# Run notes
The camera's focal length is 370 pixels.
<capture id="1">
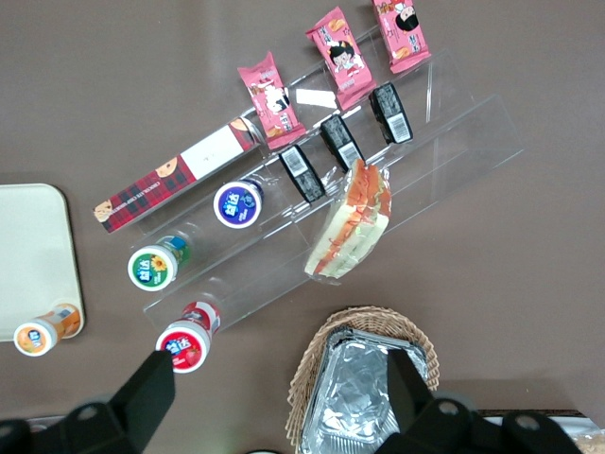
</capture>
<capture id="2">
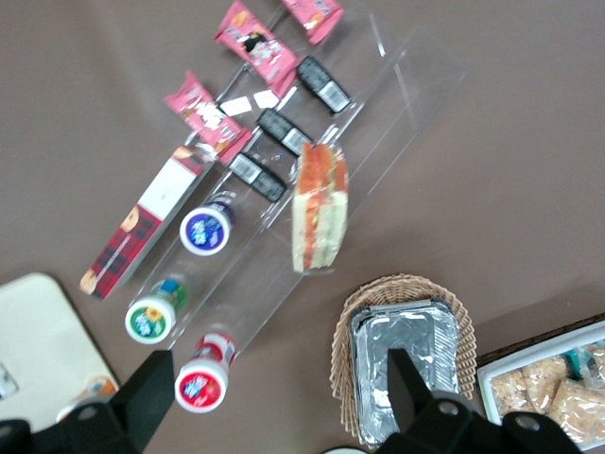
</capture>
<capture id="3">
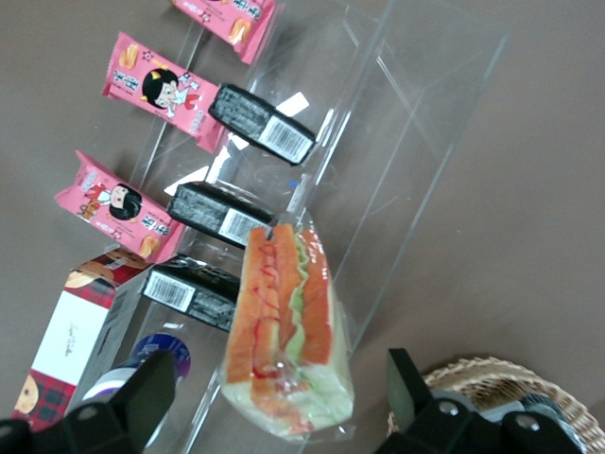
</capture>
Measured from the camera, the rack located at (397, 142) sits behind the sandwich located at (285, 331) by 0.22 m.
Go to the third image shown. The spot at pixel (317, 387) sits 0.15 m from the camera.
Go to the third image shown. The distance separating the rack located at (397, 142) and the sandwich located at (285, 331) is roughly 0.28 m.
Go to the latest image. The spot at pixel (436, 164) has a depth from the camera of 0.39 m.
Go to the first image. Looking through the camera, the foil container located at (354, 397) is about 0.59 m away.
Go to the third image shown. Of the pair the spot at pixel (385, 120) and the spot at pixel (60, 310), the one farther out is the spot at pixel (385, 120).
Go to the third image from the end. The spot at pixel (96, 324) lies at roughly 0.63 m from the camera.
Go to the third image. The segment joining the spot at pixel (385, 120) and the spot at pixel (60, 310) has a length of 0.35 m.
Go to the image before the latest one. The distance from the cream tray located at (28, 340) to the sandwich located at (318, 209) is 0.59 m.
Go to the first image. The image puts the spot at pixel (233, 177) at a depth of 0.58 m.
